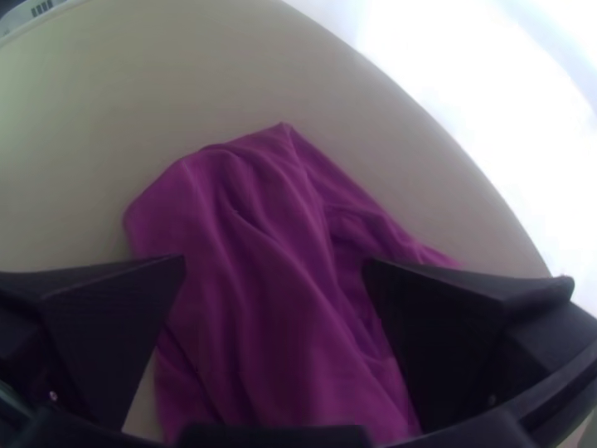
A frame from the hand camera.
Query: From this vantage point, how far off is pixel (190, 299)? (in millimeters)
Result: 139 mm
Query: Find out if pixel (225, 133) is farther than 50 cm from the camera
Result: no
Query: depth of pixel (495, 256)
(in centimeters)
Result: 24 cm
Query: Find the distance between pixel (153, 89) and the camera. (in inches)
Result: 10 in
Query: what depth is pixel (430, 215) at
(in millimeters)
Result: 243 mm
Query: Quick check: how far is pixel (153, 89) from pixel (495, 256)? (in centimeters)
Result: 39 cm
